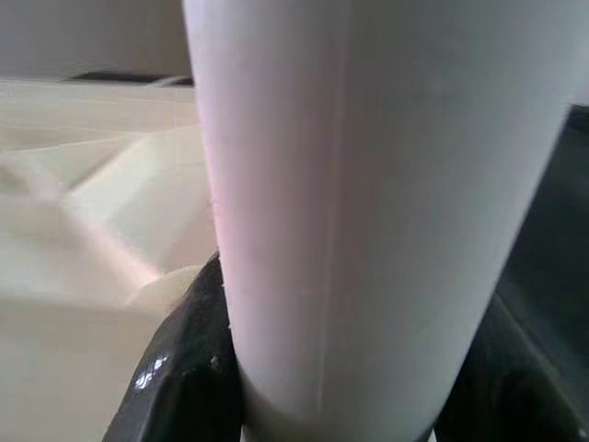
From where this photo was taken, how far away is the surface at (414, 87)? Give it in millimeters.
39 millimeters

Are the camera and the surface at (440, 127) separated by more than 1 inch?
yep

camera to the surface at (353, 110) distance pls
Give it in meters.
0.040 meters

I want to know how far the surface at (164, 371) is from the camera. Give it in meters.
0.055 meters

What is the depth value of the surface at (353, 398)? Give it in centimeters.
5.3 centimeters

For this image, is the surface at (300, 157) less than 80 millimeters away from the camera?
yep

